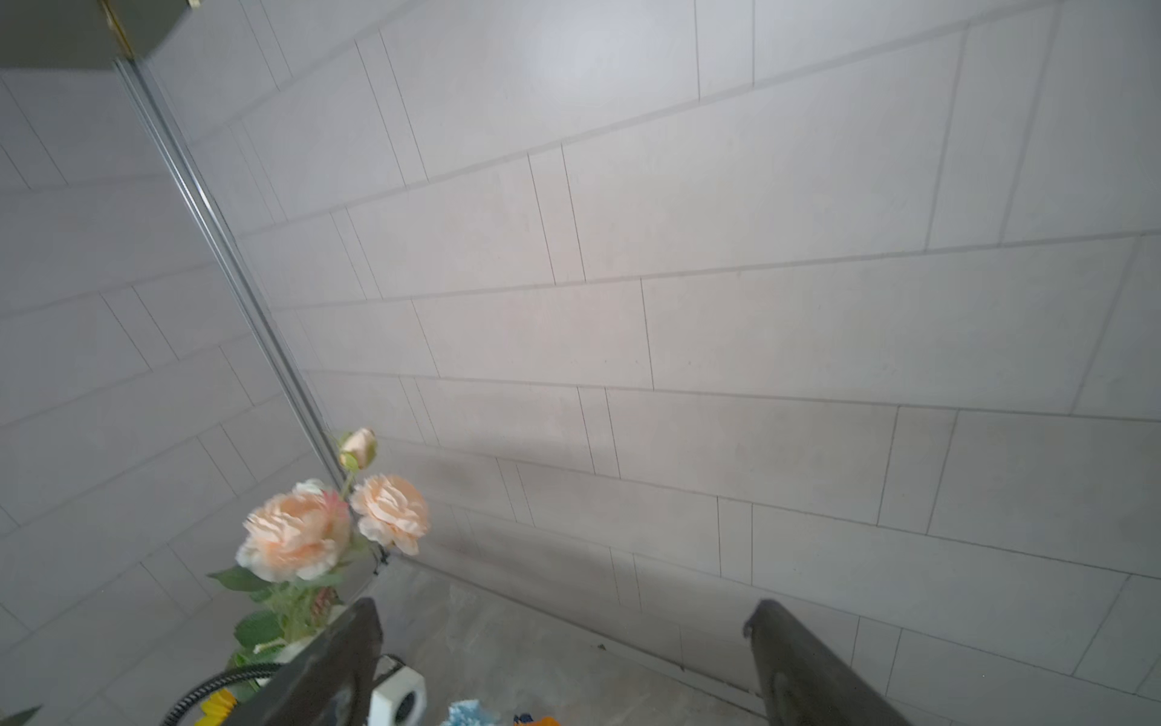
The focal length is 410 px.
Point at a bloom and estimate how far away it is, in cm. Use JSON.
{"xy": [295, 542], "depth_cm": 32.0}
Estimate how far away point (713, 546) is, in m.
0.51
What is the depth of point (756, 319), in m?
0.37
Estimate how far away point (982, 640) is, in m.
0.40
